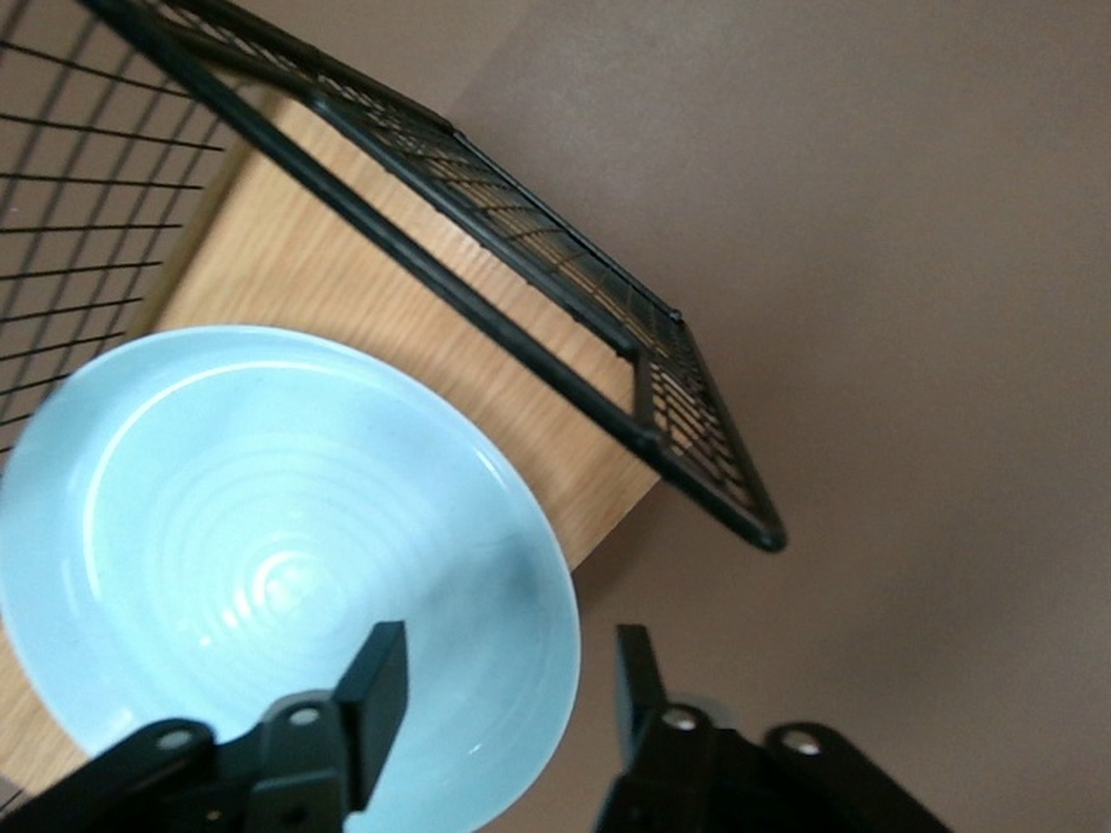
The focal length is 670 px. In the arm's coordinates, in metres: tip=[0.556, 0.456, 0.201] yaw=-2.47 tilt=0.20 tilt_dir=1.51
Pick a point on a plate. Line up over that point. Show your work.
Plate: pixel (230, 498)
Going straight down, the gripper lands at: (537, 592)
Gap right in the image: about -0.098 m
Gap up in the image: about 0.023 m
Image right, in the arm's axes = (cos(yaw), sin(yaw)) = (cos(-2.47), sin(-2.47)) = (-0.783, -0.622)
Image up, in the arm's axes = (-sin(yaw), cos(yaw)) = (0.622, -0.783)
Move = gap right * image right + gap up * image up = -0.098 * (-0.783, -0.622) + 0.023 * (0.622, -0.783) = (0.091, 0.043) m
New position = tip + move = (0.556, 0.456) + (0.091, 0.043) = (0.647, 0.499) m
Distance to move = sqrt(0.091^2 + 0.043^2) = 0.101 m
Already lined up (within 0.02 m)? 0.101 >= 0.02, so no
